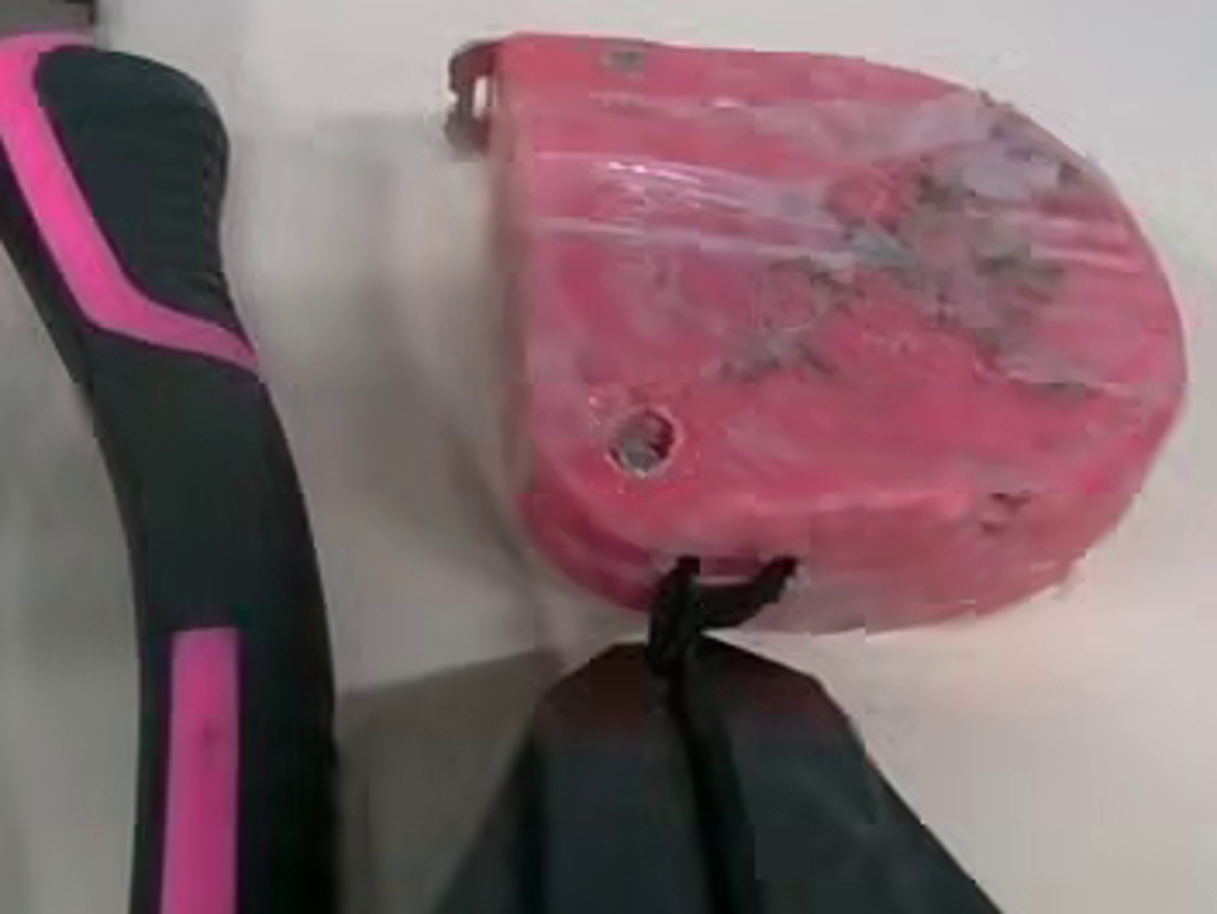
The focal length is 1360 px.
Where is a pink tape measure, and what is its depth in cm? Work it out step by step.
Location: (825, 346)
Edges: (508, 332), (1180, 332)
Span in pixels = 1180 − 508 = 672 px
Actual span ≈ 5.5 cm
Depth = focal length × actual span ÷ span in pixels = 1360 × 5.5 ÷ 672 = 11.1 cm
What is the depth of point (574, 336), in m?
0.101
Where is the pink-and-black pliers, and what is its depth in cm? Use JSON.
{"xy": [212, 550], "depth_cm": 9.2}
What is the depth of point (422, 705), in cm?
10.3
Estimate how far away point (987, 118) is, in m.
0.122
